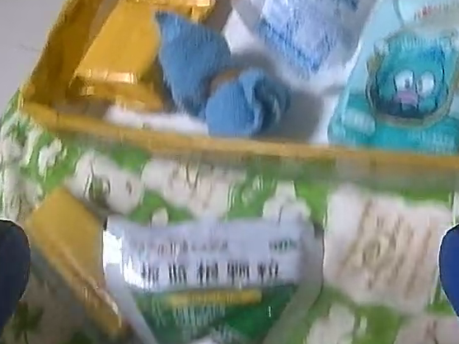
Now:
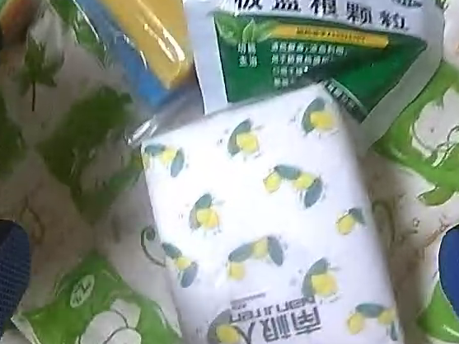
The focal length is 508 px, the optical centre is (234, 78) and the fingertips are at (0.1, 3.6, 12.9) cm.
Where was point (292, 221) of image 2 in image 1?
out of view
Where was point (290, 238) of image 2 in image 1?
out of view
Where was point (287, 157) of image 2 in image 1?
out of view
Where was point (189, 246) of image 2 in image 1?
out of view
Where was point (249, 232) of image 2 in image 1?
out of view
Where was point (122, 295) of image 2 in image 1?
out of view
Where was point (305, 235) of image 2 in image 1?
out of view
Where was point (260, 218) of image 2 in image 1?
out of view
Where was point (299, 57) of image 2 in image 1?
[193, 317]
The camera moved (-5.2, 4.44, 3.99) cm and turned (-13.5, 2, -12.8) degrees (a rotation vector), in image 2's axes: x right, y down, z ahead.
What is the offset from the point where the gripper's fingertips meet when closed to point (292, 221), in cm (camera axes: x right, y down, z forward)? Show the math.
Same point in image 1: out of view, so can't triangulate
Depth ~ 12.0 cm
Right of the camera = (x - centre x) * depth / focal length = (292 - 234) * 12.0 / 508 = 1.4 cm
Down from the camera = (y - centre y) * depth / focal length = (221 - 78) * 12.0 / 508 = 3.4 cm
Offset = (right, down, depth) - fingertips = (1.4, 3.4, 12.0) - (0.1, 3.6, 12.9) = (1.3, -0.2, -0.9) cm
Would closing now pinch that exact spot? yes
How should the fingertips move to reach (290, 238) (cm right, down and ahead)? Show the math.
Same point in image 1: out of view, so can't triangulate
Depth ~ 11.8 cm
Right of the camera ~ 1.3 cm
Down from the camera ~ 3.9 cm
Offset = (right, down, depth) - fingertips = (1.3, 3.9, 11.8) - (0.1, 3.6, 12.9) = (1.2, 0.3, -1.1) cm
Would closing now pinch that exact spot? yes
